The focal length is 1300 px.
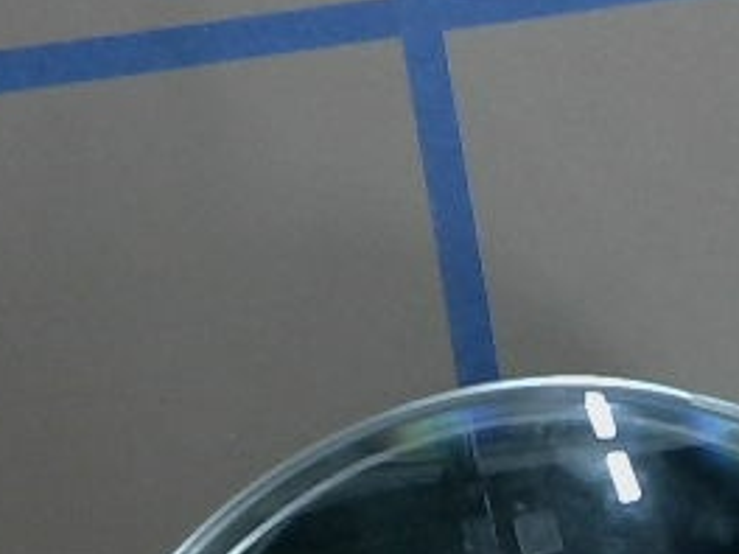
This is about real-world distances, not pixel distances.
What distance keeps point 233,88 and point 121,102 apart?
0.026m

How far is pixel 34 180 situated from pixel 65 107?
0.71 inches

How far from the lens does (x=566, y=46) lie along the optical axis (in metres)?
0.309

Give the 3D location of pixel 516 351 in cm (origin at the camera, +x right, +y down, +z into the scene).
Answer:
(3.5, 1.7, 30.5)

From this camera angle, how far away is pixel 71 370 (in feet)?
0.995

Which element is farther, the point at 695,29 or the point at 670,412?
the point at 695,29

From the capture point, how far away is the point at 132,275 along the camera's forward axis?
0.999ft

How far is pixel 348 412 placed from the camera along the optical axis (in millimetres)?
304

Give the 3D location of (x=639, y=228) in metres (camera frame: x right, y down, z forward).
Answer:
(0.065, -0.012, 0.307)

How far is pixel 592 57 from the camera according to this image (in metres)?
0.309

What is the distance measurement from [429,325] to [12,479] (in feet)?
0.325

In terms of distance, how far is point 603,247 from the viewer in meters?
0.306

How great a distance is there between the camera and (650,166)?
308 millimetres

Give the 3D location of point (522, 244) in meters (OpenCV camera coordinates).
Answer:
(0.036, -0.008, 0.306)

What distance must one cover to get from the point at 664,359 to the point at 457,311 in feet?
0.167

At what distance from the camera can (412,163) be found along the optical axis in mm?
307

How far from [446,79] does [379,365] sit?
69 millimetres

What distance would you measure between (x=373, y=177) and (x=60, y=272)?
74mm

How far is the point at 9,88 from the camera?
0.306 meters
